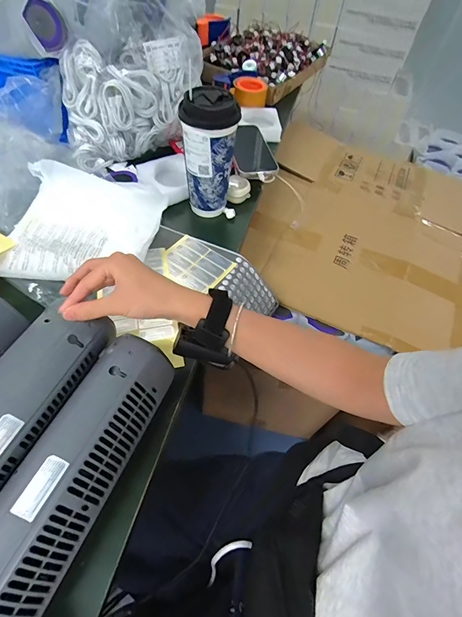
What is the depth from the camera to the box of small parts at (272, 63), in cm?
92.1
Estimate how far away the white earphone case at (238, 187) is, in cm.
60.5
